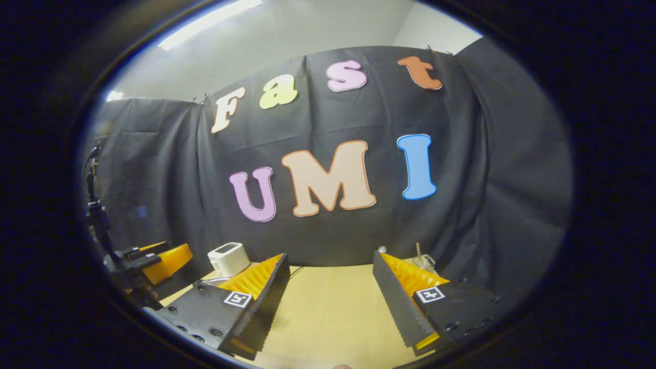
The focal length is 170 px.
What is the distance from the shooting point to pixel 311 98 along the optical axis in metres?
0.692

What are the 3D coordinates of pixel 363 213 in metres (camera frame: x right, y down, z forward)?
(0.150, 0.123, 0.690)

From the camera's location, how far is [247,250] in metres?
0.801

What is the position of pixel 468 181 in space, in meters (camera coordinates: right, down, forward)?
(0.657, -0.041, 0.562)

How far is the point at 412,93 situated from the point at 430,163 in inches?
15.91

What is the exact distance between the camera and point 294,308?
444mm

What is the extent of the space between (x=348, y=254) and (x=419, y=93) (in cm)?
96.9

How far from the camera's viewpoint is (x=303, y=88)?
69.0 centimetres

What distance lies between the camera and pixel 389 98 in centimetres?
61.9

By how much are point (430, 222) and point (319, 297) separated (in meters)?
0.603

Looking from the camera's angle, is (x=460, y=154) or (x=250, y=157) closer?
(x=460, y=154)

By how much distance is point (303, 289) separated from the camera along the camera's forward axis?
57.3cm

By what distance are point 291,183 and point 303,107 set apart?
1.374 ft

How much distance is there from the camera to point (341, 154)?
67.2 cm

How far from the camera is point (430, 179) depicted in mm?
627

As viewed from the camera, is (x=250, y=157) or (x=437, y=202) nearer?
(x=437, y=202)

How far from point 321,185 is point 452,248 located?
767 mm

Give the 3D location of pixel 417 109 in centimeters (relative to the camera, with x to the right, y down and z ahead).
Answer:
(41.6, -42.0, 60.2)

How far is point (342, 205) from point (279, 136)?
465 mm

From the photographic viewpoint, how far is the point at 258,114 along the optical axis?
2.351 feet

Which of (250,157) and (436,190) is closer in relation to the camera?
(436,190)
